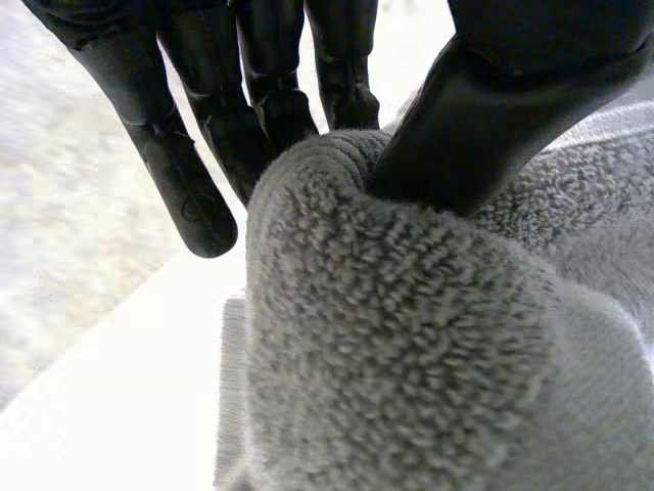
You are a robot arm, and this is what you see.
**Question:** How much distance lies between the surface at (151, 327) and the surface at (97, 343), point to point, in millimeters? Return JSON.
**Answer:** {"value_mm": 97}

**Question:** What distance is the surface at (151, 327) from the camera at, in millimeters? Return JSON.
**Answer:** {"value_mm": 589}

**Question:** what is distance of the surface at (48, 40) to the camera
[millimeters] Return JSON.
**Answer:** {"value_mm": 541}

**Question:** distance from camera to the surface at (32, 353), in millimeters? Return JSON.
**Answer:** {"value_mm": 592}

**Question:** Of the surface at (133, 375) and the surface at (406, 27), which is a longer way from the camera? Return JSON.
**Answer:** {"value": "surface at (406, 27)"}

